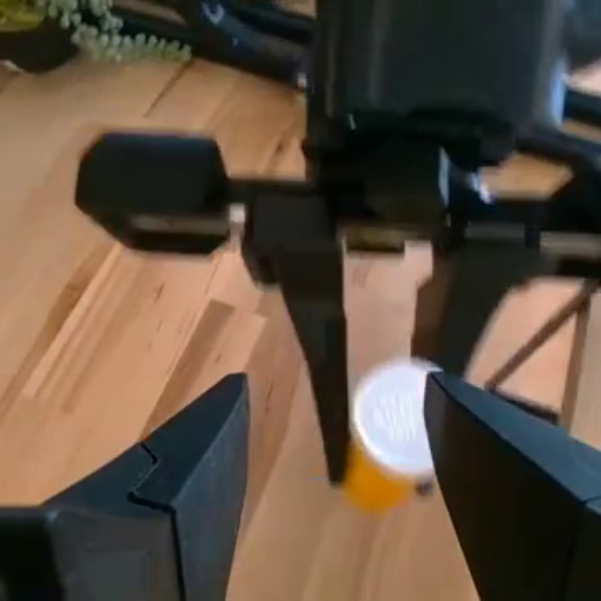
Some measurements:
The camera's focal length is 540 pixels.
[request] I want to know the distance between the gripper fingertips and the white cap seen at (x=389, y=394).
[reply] 1.5 centimeters.
